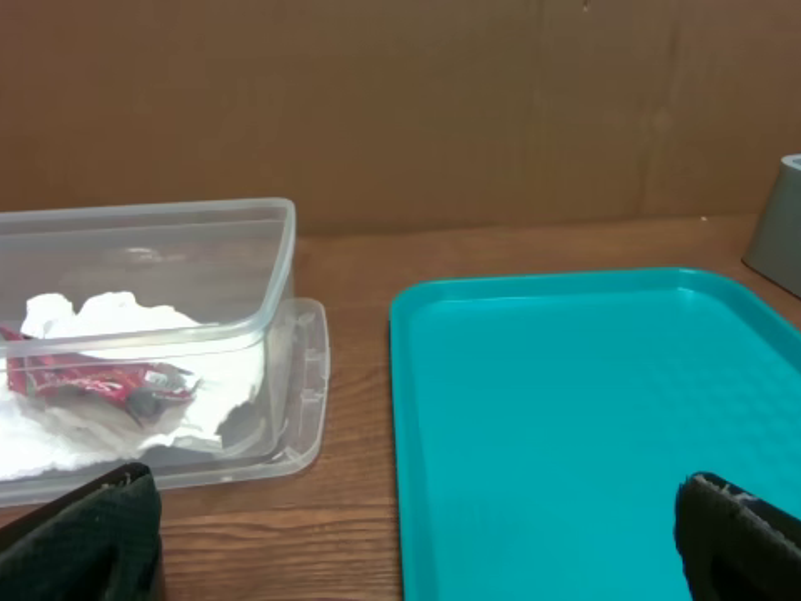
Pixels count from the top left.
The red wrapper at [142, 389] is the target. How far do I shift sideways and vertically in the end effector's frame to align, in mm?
Left: 143 mm, down: 90 mm
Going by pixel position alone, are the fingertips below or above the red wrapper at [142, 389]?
Below
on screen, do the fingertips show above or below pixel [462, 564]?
Above
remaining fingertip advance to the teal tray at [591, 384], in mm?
241 mm
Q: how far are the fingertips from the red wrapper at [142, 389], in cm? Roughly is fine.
23 cm
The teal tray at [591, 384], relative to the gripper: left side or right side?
Right
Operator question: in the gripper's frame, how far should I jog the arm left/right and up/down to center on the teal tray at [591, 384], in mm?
Right: 117 mm, down: 144 mm
